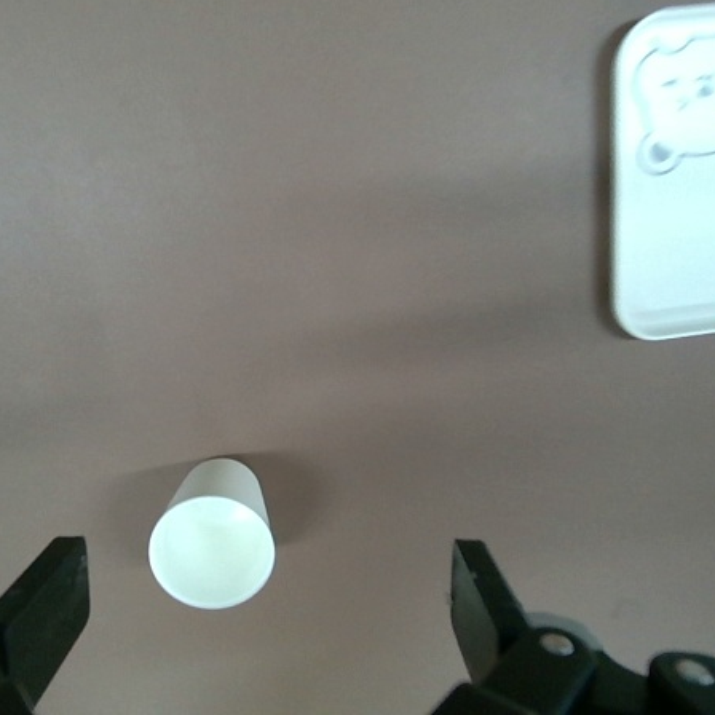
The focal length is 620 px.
Left or right: which way does the tray at x=711, y=292 travel to reach the white cup at x=213, y=533 in this shot?
=> left
Horizontally in the photo, is the path from the brown worktop at x=192, y=189 to the tray at x=711, y=292 to the right or to the left?
=> right
Hey, quick question: would the white cup at x=213, y=533 be too wide for the gripper if the fingers open to 1 inch?
=> yes
